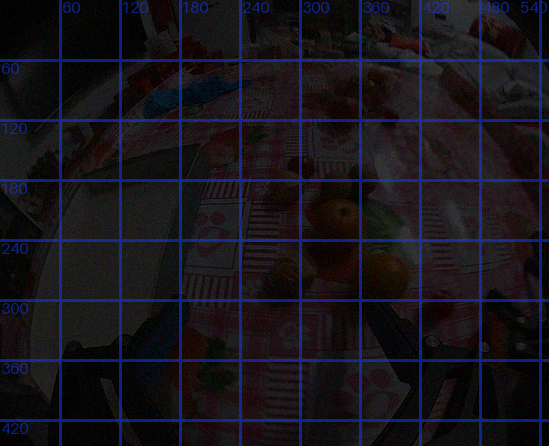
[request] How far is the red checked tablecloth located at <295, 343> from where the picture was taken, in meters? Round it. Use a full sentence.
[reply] The z-distance from the camera to the red checked tablecloth located at <295, 343> is 0.12 m.
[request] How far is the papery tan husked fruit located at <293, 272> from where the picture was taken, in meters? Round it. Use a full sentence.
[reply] The papery tan husked fruit located at <293, 272> appears at a camera distance of 0.12 m.
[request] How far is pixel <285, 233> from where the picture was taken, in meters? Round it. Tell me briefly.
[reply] Pixel <285, 233> has a depth from the camera of 0.16 m.
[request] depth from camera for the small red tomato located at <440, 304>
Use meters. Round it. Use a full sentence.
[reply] The estimated depth of the small red tomato located at <440, 304> from the camera is 0.11 m.
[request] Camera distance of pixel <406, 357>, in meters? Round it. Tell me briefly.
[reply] The range from the camera to pixel <406, 357> is 0.06 m.
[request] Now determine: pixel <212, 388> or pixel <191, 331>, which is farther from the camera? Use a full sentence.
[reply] Between pixel <212, 388> and pixel <191, 331>, the object deeper in the scene is pixel <191, 331>.
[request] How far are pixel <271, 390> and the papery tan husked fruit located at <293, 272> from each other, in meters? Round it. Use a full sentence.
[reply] A string stretched from pixel <271, 390> to the papery tan husked fruit located at <293, 272> would measure 0.08 m.
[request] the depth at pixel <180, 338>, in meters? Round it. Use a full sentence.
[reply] As far as I can tell, pixel <180, 338> is 0.13 m from the camera.
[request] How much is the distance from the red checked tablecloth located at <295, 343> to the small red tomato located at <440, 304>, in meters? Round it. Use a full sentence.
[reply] As the crow flies, the red checked tablecloth located at <295, 343> to the small red tomato located at <440, 304> is 0.10 m.
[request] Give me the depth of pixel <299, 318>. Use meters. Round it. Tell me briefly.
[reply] Pixel <299, 318> has a depth from the camera of 0.13 m.
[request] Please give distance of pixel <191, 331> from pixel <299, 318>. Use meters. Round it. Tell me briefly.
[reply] The Euclidean distance from pixel <191, 331> to pixel <299, 318> measures 0.08 m.
